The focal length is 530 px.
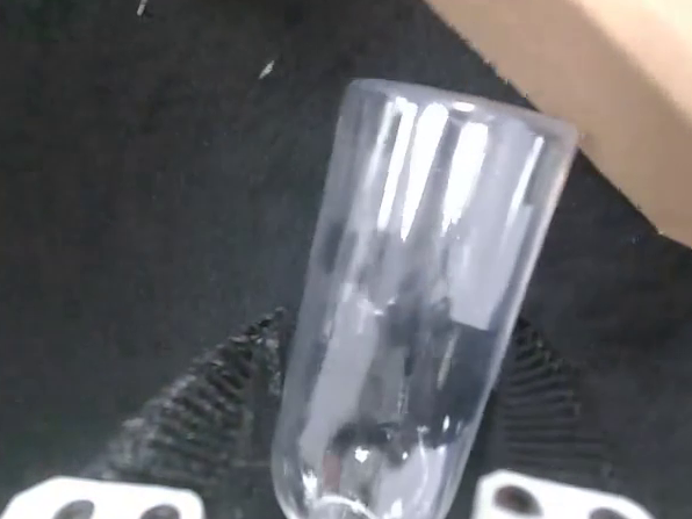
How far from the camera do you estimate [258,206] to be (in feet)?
0.394

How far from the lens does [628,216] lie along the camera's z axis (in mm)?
121

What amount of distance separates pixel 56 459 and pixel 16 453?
1.1cm

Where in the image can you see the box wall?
[596,89]

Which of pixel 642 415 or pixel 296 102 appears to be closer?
pixel 296 102

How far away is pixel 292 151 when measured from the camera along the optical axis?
117 mm

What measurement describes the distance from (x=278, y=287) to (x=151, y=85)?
5.3 centimetres

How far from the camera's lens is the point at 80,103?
0.114m

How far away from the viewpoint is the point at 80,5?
0.357 ft

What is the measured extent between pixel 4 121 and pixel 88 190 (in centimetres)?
2.3

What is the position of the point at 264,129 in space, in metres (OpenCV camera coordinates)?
(-0.018, -0.029, 0.115)

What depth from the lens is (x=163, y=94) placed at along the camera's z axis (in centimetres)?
11.3

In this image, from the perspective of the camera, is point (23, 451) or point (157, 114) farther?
point (23, 451)

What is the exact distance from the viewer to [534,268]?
125mm

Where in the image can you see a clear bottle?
(432, 253)

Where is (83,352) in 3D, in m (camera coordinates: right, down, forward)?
(-0.065, 0.023, 0.130)

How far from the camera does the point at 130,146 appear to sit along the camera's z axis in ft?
0.382

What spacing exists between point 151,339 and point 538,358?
89 mm

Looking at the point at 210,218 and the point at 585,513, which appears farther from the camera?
the point at 210,218
